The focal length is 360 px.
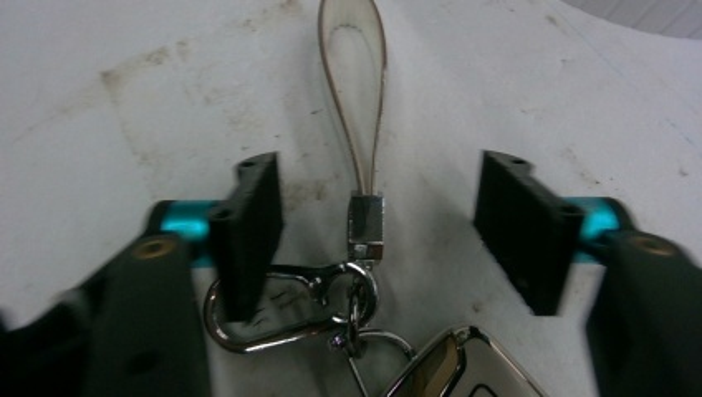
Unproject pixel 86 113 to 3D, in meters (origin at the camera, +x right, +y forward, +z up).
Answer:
(-0.085, 0.116, 0.027)

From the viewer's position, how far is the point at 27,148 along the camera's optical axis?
0.364 feet

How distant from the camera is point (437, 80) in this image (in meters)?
0.122

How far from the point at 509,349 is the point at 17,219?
0.141 m

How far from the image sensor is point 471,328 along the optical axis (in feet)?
0.271

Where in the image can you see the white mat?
[125, 100]

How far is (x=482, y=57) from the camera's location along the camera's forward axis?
0.415 feet

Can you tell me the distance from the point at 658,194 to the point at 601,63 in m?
0.050

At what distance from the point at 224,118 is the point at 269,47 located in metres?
0.032

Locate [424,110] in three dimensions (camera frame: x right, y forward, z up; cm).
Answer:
(2.4, 11.8, 2.9)

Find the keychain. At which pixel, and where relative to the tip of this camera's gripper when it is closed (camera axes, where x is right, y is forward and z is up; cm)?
(365, 224), offset (-0.6, -3.1, 0.1)

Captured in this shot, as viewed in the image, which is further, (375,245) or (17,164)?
(17,164)

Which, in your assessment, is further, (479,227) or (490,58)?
(490,58)

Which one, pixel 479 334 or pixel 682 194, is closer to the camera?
pixel 479 334

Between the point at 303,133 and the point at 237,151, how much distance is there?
0.070ft

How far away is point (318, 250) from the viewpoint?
0.329 feet

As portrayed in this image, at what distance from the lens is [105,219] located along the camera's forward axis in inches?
4.06

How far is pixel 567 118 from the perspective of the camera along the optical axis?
11.8cm

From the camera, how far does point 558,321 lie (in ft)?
0.310
